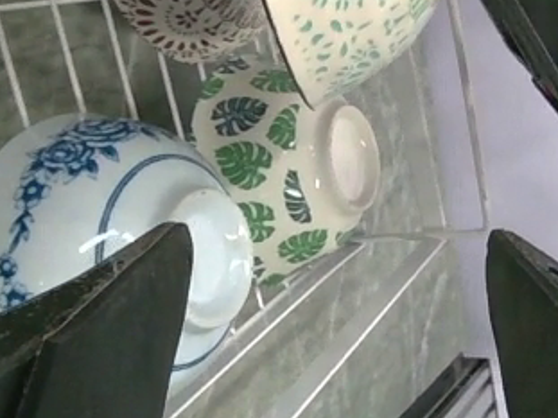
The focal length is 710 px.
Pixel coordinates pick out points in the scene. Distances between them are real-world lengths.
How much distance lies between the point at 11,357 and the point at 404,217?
1.857 feet

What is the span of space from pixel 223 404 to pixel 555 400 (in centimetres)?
32.4

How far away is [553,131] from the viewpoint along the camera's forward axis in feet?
2.285

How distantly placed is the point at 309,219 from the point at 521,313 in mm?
215

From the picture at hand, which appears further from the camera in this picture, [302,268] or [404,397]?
[404,397]

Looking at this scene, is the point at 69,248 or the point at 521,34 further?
the point at 69,248

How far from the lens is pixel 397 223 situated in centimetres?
61.9

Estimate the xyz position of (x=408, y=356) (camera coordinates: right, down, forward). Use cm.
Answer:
(11.3, 12.7, 61.5)

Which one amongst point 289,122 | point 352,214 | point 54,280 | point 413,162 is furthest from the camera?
point 413,162

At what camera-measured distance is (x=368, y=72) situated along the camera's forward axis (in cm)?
22.2

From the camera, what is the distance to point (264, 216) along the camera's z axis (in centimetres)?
32.7

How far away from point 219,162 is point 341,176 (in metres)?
0.058

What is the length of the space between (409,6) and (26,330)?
150 millimetres

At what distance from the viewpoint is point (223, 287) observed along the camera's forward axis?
0.832ft

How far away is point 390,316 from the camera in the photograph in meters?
0.590

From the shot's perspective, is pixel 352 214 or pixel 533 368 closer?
pixel 533 368

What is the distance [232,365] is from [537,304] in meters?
0.322

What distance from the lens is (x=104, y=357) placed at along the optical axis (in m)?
0.104

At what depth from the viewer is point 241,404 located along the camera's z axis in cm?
42.2

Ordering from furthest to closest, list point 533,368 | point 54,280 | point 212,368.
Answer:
point 212,368, point 54,280, point 533,368

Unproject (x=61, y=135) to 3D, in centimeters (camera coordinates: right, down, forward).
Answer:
(-7.4, -2.6, 24.7)

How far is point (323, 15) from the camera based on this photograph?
0.191 m

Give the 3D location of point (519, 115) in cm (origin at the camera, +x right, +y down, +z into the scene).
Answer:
(25.2, -9.7, 71.4)
